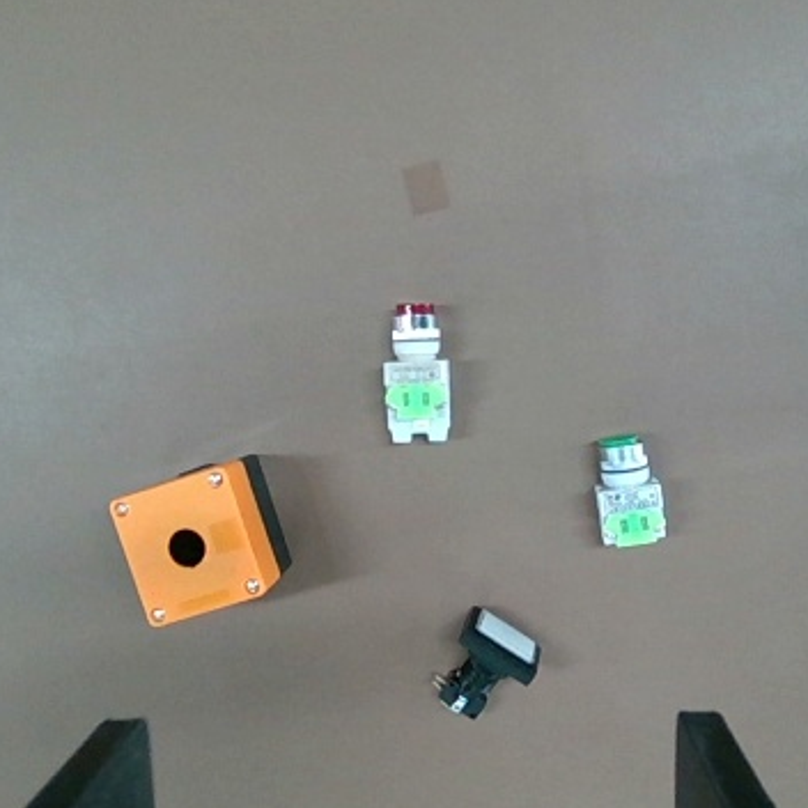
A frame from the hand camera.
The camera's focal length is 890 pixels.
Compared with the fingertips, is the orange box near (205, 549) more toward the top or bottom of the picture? top
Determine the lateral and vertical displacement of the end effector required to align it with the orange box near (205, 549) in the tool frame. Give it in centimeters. 14.3 to the left; 5.2 down
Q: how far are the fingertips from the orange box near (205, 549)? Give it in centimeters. 36.8
